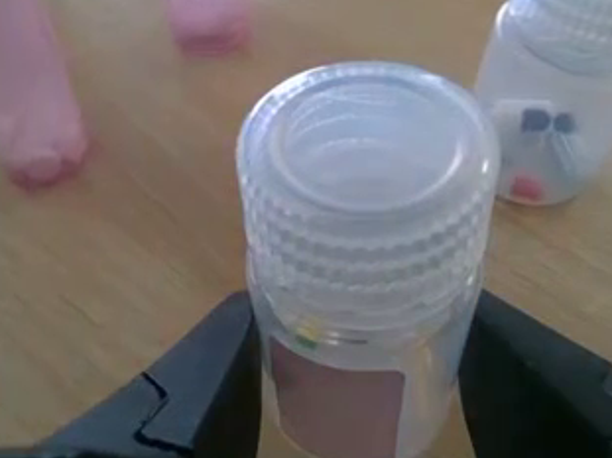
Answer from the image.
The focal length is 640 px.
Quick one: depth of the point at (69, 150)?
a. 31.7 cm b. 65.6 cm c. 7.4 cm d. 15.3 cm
d
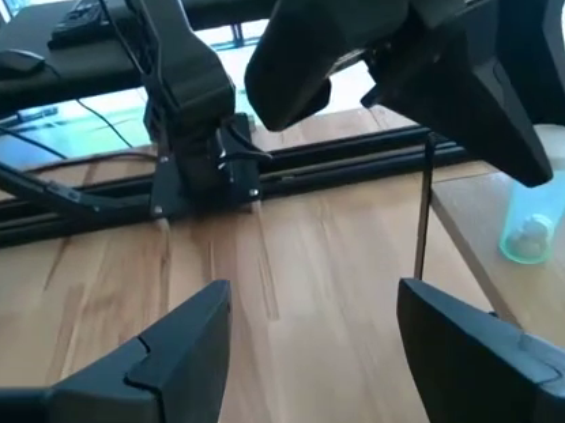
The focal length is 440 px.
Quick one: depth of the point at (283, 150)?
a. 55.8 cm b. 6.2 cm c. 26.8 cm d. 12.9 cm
a
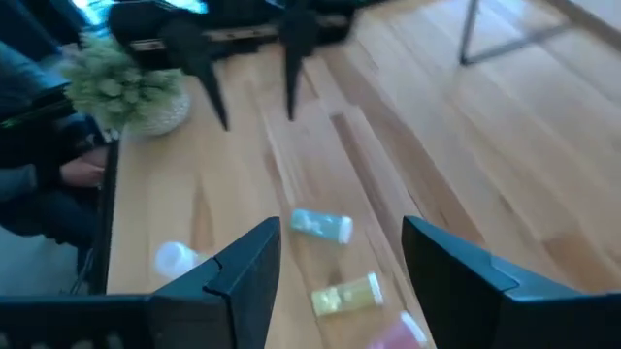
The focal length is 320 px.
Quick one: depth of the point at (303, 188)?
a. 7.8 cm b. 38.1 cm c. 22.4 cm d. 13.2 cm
b
